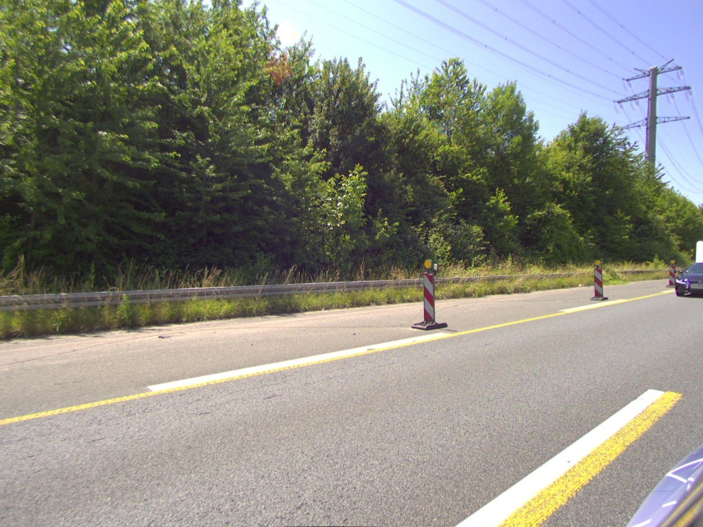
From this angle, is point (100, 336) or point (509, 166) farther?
point (509, 166)

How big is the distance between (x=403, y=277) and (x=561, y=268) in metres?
13.8

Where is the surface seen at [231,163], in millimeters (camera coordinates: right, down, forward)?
(-4389, -3530, 15674)

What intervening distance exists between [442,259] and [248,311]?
38.0ft

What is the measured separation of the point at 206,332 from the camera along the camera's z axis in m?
8.90

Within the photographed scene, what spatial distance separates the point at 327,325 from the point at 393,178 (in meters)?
14.6

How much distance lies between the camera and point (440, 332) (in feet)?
29.8

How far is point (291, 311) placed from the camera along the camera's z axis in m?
12.5

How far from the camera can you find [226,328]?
946 cm

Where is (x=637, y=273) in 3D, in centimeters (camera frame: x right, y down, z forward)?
(2160, 73, 3415)

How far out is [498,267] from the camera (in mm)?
25059

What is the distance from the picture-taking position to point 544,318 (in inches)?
437

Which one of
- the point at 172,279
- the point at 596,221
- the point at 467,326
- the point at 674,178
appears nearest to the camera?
the point at 467,326

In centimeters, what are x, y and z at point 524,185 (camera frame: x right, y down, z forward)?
(1265, -547, 3257)

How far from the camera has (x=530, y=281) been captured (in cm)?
2210

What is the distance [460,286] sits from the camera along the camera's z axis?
1805 centimetres

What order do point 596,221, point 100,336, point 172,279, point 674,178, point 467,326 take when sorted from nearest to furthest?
point 100,336, point 467,326, point 172,279, point 596,221, point 674,178

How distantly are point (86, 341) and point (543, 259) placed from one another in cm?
2765

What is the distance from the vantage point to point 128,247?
13.9m

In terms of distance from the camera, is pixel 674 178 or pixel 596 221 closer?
pixel 596 221

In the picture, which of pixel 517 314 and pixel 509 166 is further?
pixel 509 166

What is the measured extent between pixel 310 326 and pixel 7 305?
6.17 metres

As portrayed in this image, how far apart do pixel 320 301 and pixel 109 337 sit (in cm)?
633
